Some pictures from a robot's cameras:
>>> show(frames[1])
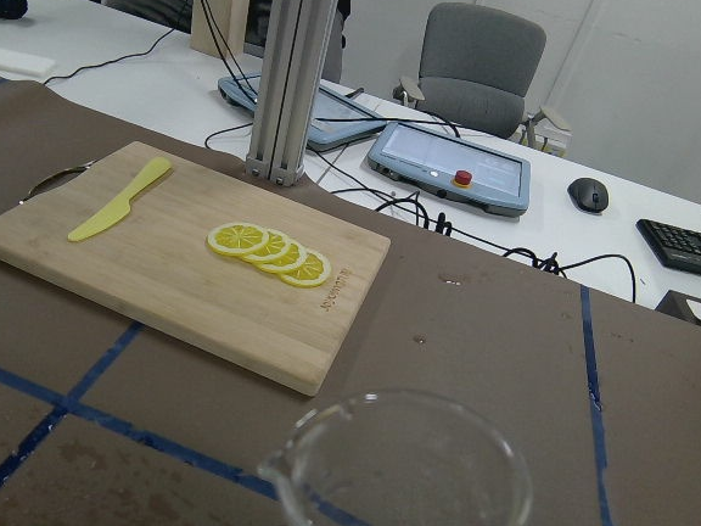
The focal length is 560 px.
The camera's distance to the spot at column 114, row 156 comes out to 62.8 centimeters.
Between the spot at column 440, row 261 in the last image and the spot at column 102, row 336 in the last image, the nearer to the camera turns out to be the spot at column 102, row 336 in the last image.
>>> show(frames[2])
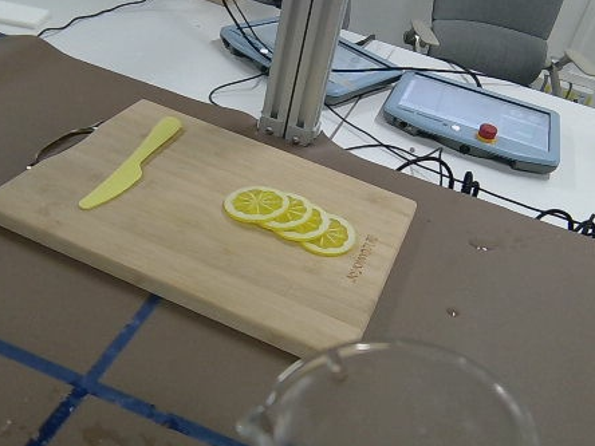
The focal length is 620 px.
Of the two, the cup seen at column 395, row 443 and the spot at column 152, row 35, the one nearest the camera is the cup seen at column 395, row 443.
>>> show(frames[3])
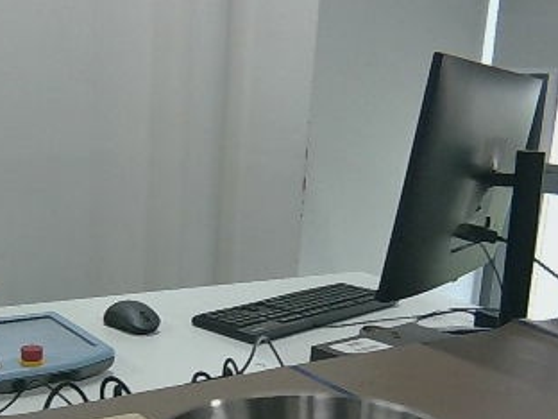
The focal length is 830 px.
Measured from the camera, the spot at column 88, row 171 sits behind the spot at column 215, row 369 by 168.1 centimeters.
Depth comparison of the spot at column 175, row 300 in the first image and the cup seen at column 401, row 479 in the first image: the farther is the spot at column 175, row 300 in the first image.
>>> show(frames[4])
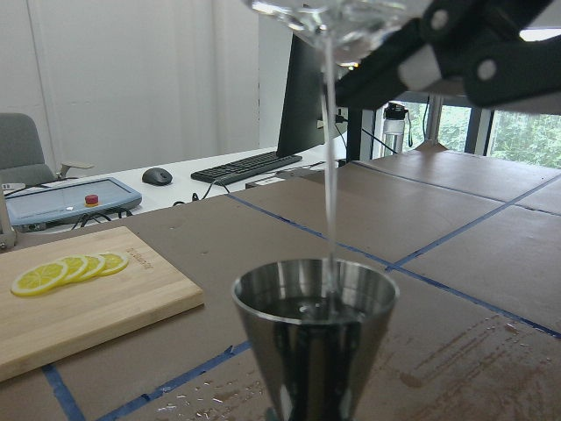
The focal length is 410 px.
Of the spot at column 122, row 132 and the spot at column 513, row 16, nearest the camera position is the spot at column 513, row 16.
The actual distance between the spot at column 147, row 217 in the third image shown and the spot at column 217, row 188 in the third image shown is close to 37.8 centimeters.
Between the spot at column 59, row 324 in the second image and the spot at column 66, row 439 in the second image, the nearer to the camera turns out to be the spot at column 66, row 439 in the second image.
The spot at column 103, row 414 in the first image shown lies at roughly 39.4 centimeters from the camera.
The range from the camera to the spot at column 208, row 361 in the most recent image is 36.6 centimeters.
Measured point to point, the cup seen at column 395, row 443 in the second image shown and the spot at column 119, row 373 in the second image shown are 19.2 centimeters apart.
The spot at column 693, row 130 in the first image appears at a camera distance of 235.0 centimeters.
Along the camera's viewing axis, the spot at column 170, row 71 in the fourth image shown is 270.3 centimeters out.
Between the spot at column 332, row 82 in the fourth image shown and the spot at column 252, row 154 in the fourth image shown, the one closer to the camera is the spot at column 332, row 82 in the fourth image shown.
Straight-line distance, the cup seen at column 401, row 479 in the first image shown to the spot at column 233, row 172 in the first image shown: 42.0 centimeters.
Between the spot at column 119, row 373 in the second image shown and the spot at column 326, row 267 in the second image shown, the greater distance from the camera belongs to the spot at column 326, row 267 in the second image shown.
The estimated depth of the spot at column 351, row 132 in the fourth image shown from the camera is 116.7 centimeters.
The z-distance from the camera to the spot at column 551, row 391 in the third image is 88.7 centimeters.
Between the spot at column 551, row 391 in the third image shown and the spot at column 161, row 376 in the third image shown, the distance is 50.7 centimeters.
